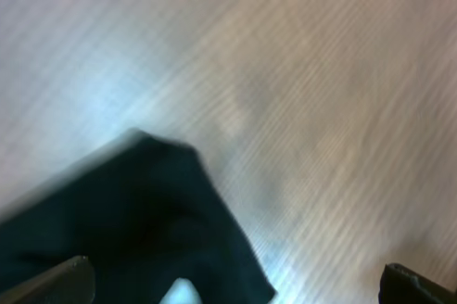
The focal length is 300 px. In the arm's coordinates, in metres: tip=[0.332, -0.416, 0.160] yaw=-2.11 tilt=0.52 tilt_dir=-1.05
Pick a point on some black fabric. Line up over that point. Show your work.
Black fabric: pixel (140, 216)
Spot straight below the gripper: (186, 206)
Error right in the picture: about -0.037 m
Error up in the picture: about -0.007 m
Picture right, in the arm's axes = (cos(yaw), sin(yaw)) = (cos(-2.11), sin(-2.11)) = (-0.513, -0.858)
Picture up, in the arm's axes = (-sin(yaw), cos(yaw)) = (0.858, -0.513)
Move = error right * picture right + error up * picture up = -0.037 * (-0.513, -0.858) + (-0.007) * (0.858, -0.513) = (0.013, 0.035) m
New position = tip + move = (0.332, -0.416) + (0.013, 0.035) = (0.345, -0.381) m
Length of the move = sqrt(0.013^2 + 0.035^2) = 0.037 m
Already lined up (within 0.02 m)? 0.037 >= 0.02, so no
